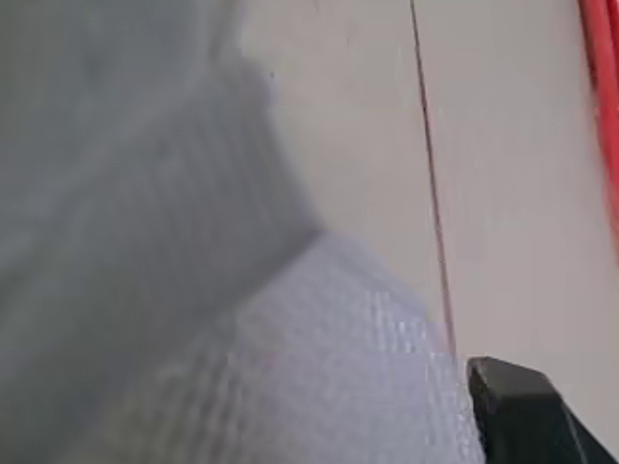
1. Looking at this photo, what's the depth of the spot at (552,411)?
68 millimetres
2. How much extra depth does the spot at (616,257) have over the spot at (35,405)?
253 millimetres
3. What depth does the camera see the spot at (69,365) at?
79 millimetres
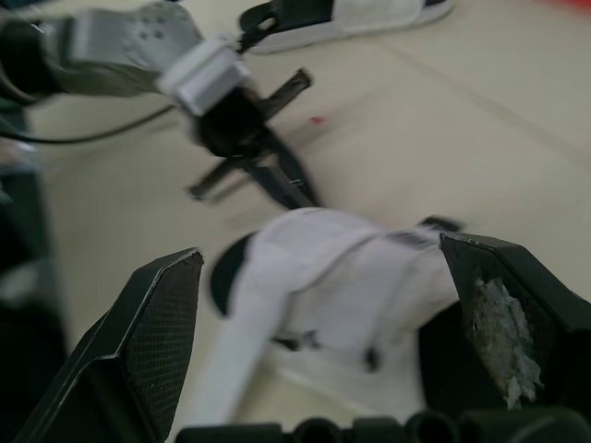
4. Looking at this photo, what's the depth of the spot at (176,293)?
82 millimetres
5. How much extra depth does the spot at (322,26) have over the spot at (296,188)?
150 millimetres
6. What depth does the camera see the spot at (235,139) at?
241 millimetres
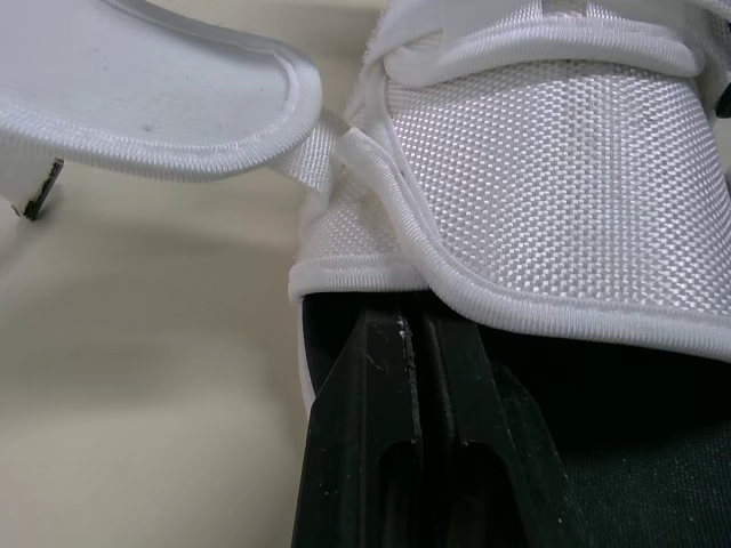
7. Looking at this photo, what's the depth of the spot at (587,307)?
67 millimetres
8. What depth does the camera see the spot at (370,239) at?
88 millimetres
